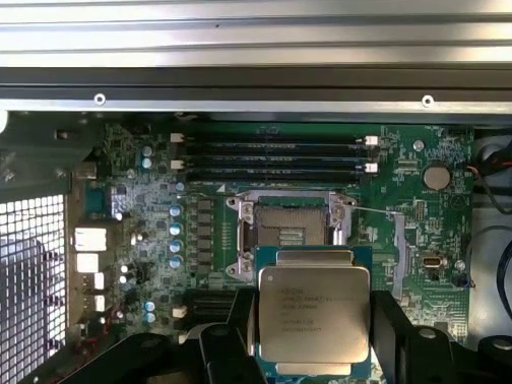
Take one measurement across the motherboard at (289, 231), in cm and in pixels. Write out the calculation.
Real size ≈ 30.3 cm
Edges: (80, 224), (469, 238)
Size in pixels = √((469 − 80)² + (238 − 224)²) = 389 px
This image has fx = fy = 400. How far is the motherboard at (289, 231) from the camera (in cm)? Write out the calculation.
Distance = focal length × real size / size in pixels = 400 × 30.3 / 389 = 31.2 cm
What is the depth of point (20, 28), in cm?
34.2
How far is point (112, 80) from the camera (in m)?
0.169
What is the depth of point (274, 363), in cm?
13.9
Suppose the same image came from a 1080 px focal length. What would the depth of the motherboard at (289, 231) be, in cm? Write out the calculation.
Distance = focal length × real size / size in pixels = 1080 × 30.3 / 389 = 84.1 cm
